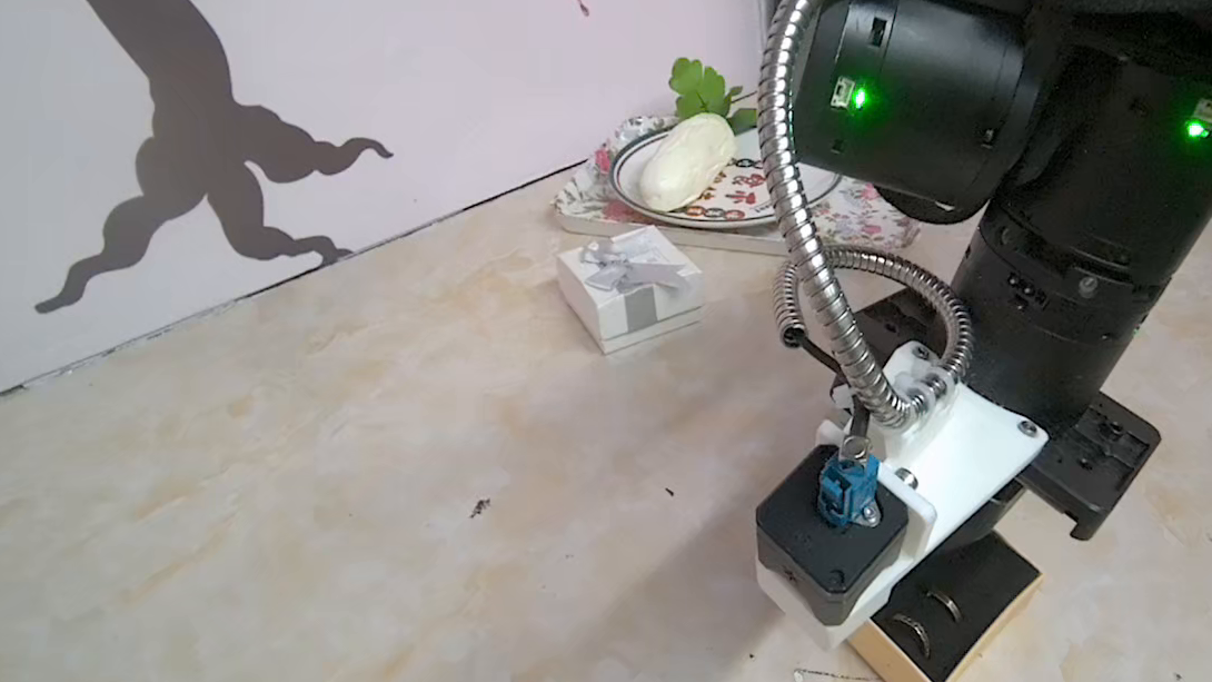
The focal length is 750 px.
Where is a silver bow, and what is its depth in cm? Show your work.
Position in the image: (628, 274)
Opposite edges: (585, 264), (681, 270)
Apparent size = sqrt((681 - 585)^2 + (270 - 264)^2) = 96 px
Physical size ≈ 6.4 cm
Distance = focal length * physical size / apparent size = 750 * 6.4 / 96 = 50.0 cm
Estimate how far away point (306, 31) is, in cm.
53.4
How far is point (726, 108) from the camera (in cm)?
69.7
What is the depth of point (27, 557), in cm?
36.3
